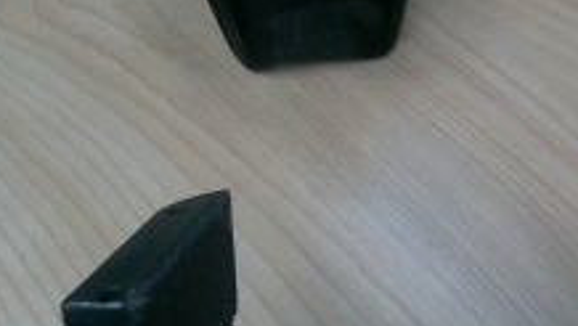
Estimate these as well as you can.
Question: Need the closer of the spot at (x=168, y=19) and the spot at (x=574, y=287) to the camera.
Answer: The spot at (x=574, y=287).

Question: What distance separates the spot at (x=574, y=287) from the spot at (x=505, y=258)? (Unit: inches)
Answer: Around 0.8 inches.

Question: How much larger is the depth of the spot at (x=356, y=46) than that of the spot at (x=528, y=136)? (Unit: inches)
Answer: Around 1.1 inches.

